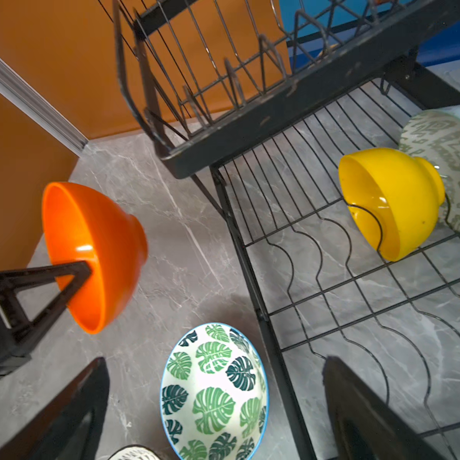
Tell me if the gripper is on the right or left side of the yellow bowl at (389,199) as shown in the photo. Answer: left
Would advancing the gripper 100 mm along its pointing direction carry the fingertips beyond the point level with the leaf bowl at (214,390)? (Y/N) Answer: N
To get the leaf bowl at (214,390) to the yellow bowl at (389,199), which way does it have to go in the frame: down or up? Answer: up
Which way, left or right, should the yellow bowl at (389,199) be dragged across the image to reach the leaf bowl at (214,390)? Answer: left
